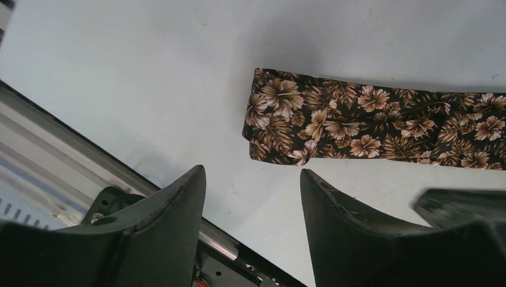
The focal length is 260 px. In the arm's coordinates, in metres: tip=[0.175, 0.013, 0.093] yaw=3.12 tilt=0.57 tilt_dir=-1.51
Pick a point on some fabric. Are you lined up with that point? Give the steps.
Fabric: pixel (317, 116)
Going straight down, the gripper lands at: (254, 149)
Error right in the image ≈ 0.043 m
Error up in the image ≈ 0.026 m
Image right, in the arm's axes = (cos(yaw), sin(yaw)) = (cos(3.12), sin(3.12)) = (-1.000, 0.022)
Image up, in the arm's axes = (-sin(yaw), cos(yaw)) = (-0.022, -1.000)
Move = error right × image right + error up × image up = 0.043 × (-1.000, 0.022) + 0.026 × (-0.022, -1.000) = (-0.044, -0.025) m
Target = tip + move = (0.175, 0.013) + (-0.044, -0.025) = (0.131, -0.012) m
Length of the move = √((-0.044)² + (-0.025)²) = 0.051 m
Lined up (within 0.02 m)? 0.051 ≥ 0.02, so no
